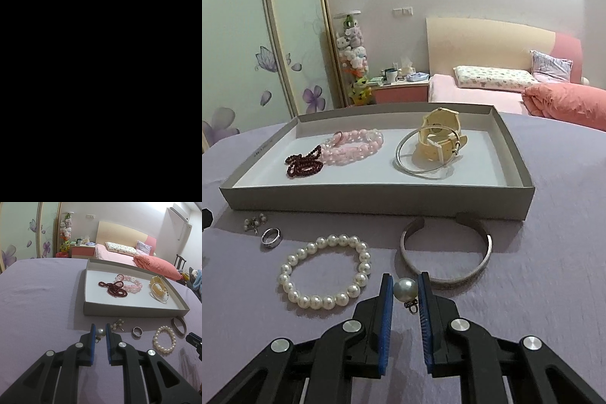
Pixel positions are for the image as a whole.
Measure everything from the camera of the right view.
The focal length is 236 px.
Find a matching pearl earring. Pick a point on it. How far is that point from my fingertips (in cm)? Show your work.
Where the fingertips would meet: pixel (407, 286), depth ≈ 12.9 cm
Matching pearl earring: pixel (405, 290), depth ≈ 11.5 cm
Ahead = object depth − fingertip depth = 11.5 − 12.9 = -1.4 cm
Right of the fingertips ≈ -0.1 cm
Down from the fingertips ≈ -0.2 cm
Straight-line distance = √(ahead² + right² + down²) = √((-1.4)² + (-0.1)² + (-0.2)²) = 1.4 cm
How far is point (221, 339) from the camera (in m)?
0.125
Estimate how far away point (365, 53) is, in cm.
171.5
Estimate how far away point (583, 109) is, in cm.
77.8
